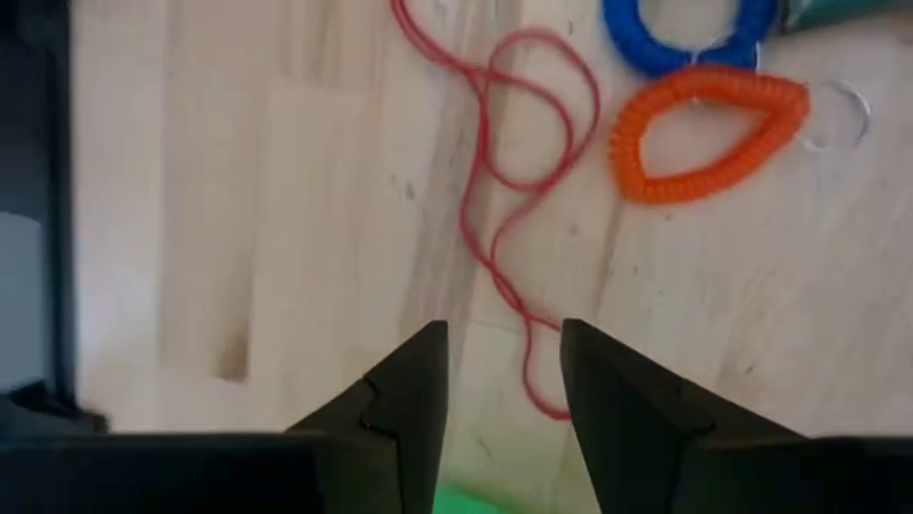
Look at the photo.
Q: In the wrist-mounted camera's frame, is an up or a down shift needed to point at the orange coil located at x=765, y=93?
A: up
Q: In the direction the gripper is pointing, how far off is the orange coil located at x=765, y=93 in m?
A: 0.051 meters
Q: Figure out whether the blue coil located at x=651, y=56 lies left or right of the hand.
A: right
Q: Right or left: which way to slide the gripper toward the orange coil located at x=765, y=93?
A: right
